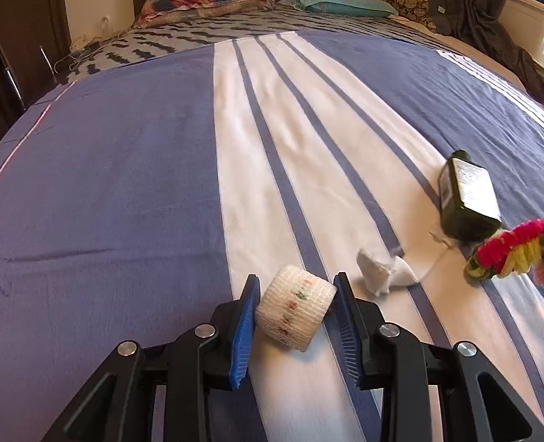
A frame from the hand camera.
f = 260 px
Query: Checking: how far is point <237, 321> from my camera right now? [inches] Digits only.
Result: 3.4
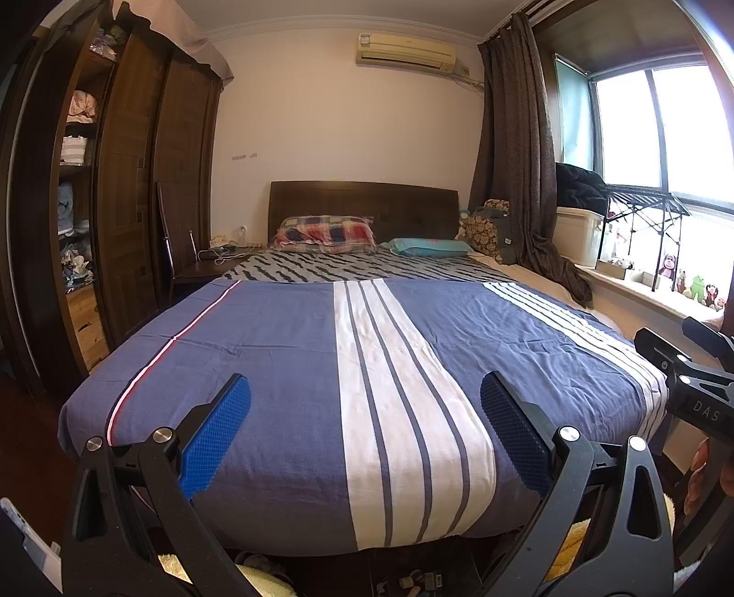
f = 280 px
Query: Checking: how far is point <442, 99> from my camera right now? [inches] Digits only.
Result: 72.9
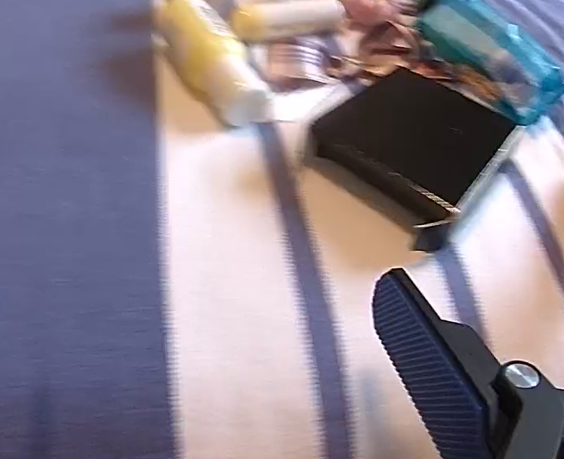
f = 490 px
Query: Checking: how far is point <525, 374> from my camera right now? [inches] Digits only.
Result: 3.1
